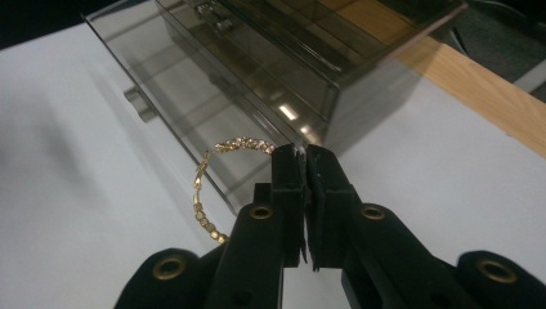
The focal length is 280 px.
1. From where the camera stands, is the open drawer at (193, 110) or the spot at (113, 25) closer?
the open drawer at (193, 110)
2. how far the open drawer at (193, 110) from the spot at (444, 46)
About 32.5 cm.
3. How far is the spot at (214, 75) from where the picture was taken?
I'd say 26.7 cm.
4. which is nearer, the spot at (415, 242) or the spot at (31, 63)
The spot at (415, 242) is closer.
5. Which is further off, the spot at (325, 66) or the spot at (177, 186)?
Looks like the spot at (177, 186).
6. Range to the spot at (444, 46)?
35.7 cm or so.
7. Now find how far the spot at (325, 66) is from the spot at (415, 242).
Best guess: 11.3 cm.
